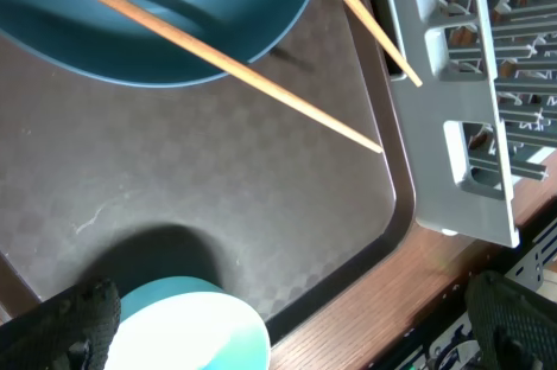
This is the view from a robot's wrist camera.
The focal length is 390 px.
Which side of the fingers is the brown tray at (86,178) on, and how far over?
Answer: 122 mm to the left.
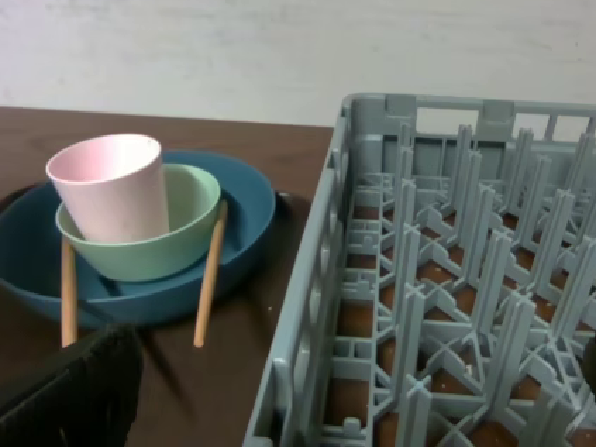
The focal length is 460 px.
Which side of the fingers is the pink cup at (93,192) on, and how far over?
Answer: 173 mm to the left.
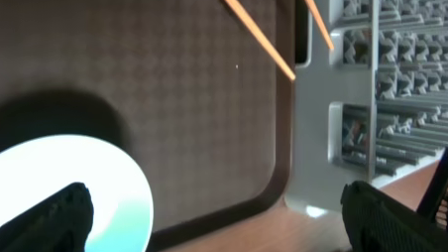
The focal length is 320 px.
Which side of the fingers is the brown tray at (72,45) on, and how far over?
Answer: 102 mm to the left.
